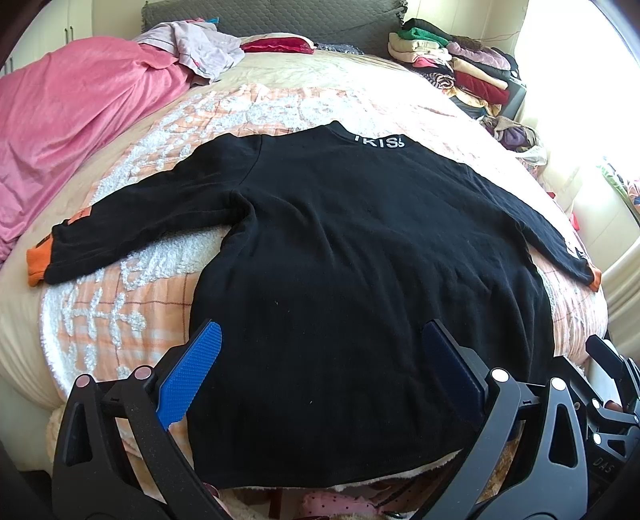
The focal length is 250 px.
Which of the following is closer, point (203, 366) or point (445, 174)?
point (203, 366)

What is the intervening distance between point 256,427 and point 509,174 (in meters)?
0.670

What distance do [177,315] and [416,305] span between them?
20.3cm

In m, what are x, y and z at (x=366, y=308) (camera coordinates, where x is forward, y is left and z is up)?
(0.193, -0.038, -0.043)

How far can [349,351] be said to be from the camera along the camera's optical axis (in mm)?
176

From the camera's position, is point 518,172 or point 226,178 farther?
point 518,172

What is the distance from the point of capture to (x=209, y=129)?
0.380 m

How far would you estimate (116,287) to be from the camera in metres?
0.175

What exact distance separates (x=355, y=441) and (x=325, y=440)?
0.077ft

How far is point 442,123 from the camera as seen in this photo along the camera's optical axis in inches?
22.31

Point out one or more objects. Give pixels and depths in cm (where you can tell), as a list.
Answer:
- pink blanket [72, 128]
- orange-and-white quilt [132, 288]: 17.8 cm
- black sweater [340, 260]: 21.5 cm

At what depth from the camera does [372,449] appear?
141mm

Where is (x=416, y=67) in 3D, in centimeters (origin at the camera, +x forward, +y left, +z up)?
(122.4, -66.3, 128.6)

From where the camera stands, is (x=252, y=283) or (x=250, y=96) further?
(x=250, y=96)

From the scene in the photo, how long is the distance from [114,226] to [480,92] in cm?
206.4

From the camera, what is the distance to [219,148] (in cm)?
27.8

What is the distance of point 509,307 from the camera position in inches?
8.06

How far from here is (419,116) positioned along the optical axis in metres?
0.565
